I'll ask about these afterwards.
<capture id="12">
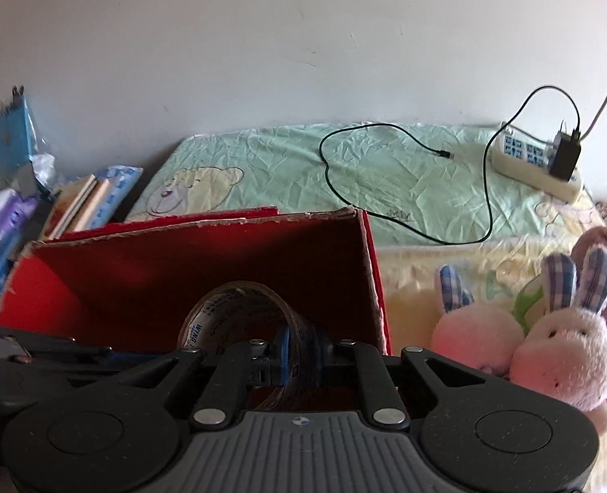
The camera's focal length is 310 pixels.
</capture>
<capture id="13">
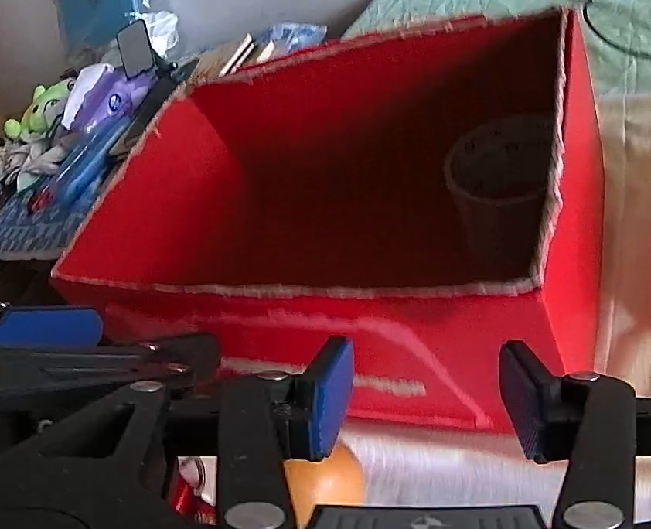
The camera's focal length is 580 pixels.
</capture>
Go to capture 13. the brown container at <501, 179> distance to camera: 33.1 cm.
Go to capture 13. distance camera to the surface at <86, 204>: 68.7 cm.
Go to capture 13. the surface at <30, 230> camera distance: 75.7 cm.
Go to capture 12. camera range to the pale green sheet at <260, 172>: 44.8 cm.
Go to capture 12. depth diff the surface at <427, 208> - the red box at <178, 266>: 14.5 cm.
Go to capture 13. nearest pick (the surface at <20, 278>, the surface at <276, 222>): The surface at <276, 222>.
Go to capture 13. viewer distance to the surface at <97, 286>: 28.8 cm.
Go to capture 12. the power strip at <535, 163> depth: 36.0 cm.
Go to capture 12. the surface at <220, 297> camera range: 14.5 cm.
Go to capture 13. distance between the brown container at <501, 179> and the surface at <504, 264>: 6.1 cm.
